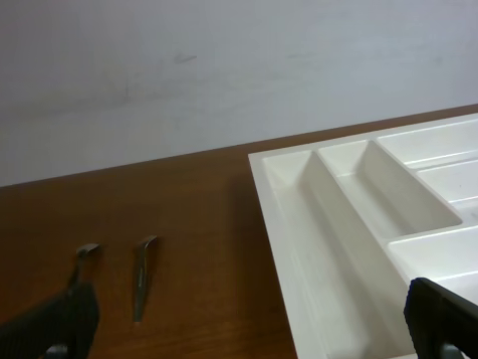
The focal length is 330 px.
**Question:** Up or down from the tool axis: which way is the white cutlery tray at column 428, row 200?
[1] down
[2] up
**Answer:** 1

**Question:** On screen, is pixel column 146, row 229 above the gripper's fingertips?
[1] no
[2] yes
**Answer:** 2

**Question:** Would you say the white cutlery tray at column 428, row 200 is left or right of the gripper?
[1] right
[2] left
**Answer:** 1

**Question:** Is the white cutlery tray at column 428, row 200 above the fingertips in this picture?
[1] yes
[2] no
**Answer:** 1

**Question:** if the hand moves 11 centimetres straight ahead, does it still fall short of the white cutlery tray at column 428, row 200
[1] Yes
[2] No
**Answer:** 1

